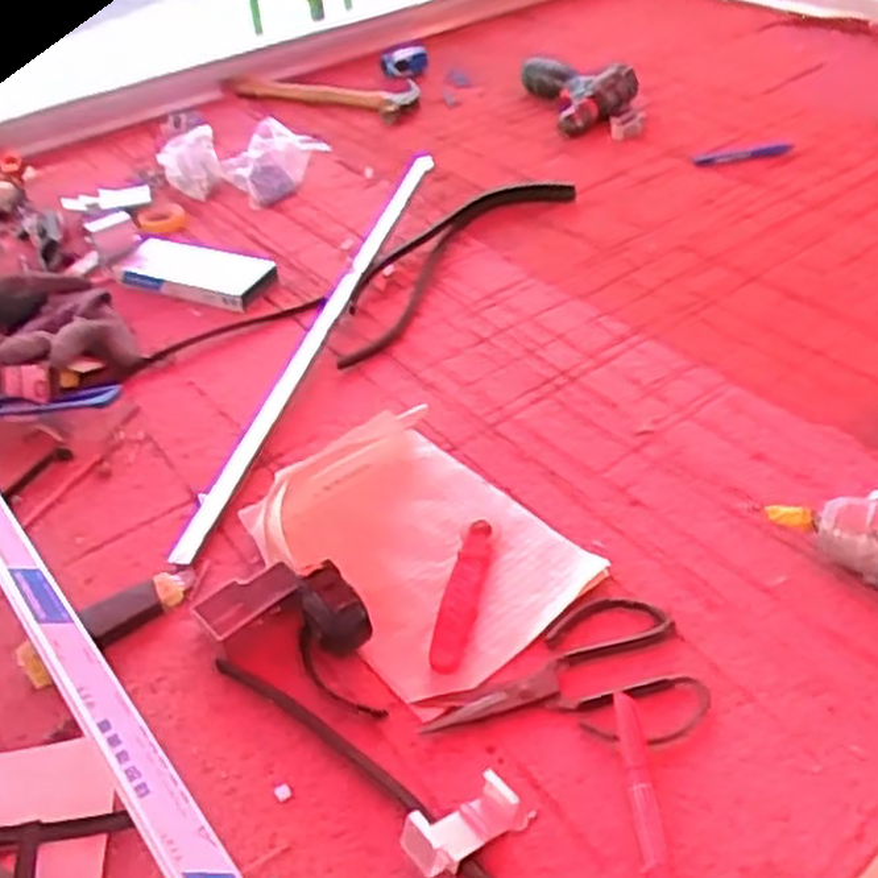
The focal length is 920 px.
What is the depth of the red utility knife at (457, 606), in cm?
70.1
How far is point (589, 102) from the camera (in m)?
1.42
